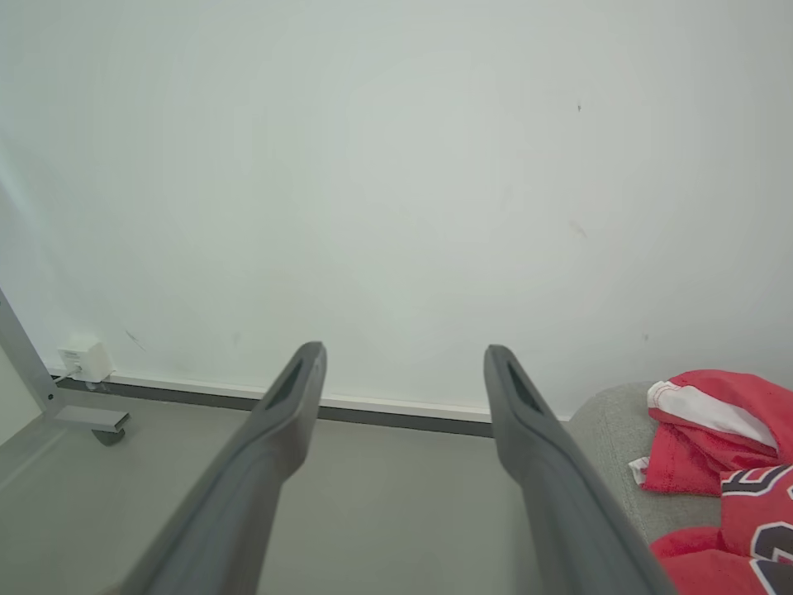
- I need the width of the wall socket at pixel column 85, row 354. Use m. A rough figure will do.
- about 0.10 m
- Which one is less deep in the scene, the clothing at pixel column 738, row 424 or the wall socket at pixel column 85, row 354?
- the clothing
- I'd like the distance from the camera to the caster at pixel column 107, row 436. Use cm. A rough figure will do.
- about 85 cm
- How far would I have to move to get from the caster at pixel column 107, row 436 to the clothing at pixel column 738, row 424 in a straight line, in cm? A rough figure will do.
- about 107 cm
